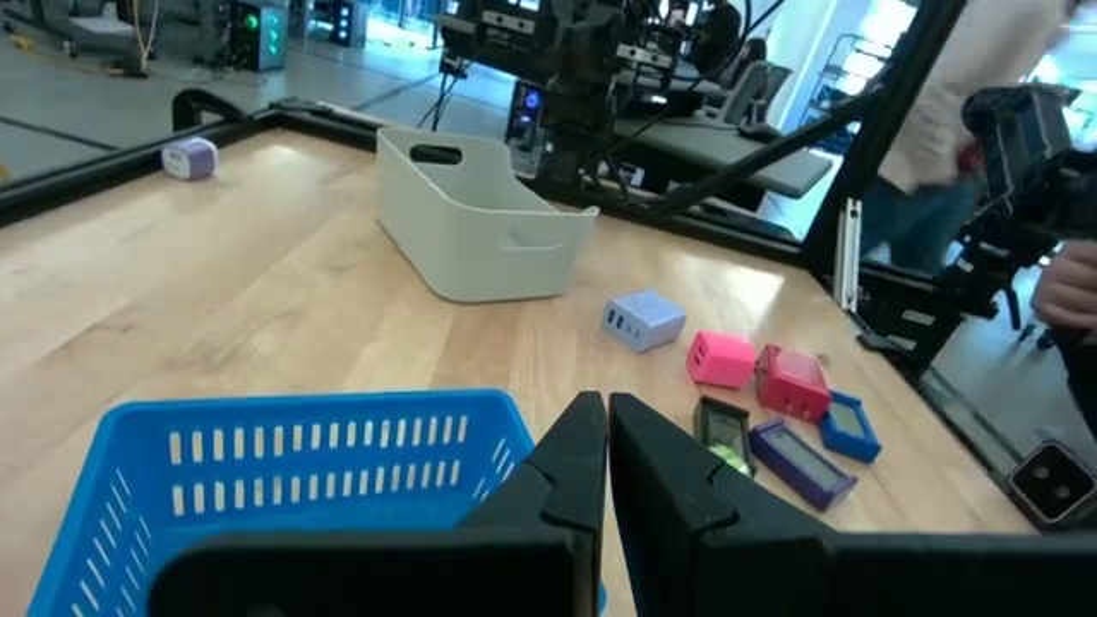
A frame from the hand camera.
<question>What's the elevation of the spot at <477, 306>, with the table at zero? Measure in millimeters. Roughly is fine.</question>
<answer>0 millimeters</answer>
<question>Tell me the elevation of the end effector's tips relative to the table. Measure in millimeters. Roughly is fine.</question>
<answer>155 millimeters</answer>
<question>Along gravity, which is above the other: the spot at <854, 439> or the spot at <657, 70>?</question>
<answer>the spot at <657, 70></answer>
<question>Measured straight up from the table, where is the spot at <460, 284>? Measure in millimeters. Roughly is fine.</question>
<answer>17 millimeters</answer>
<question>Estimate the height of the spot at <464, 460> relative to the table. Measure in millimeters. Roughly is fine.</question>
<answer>23 millimeters</answer>
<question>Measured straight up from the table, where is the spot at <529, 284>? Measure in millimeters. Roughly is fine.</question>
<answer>15 millimeters</answer>
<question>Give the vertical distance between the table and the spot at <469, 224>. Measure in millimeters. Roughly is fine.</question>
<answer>68 millimeters</answer>
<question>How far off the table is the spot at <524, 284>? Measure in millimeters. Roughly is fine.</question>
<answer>15 millimeters</answer>
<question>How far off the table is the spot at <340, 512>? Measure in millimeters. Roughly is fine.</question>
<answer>0 millimeters</answer>
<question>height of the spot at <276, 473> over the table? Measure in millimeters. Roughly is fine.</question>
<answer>23 millimeters</answer>
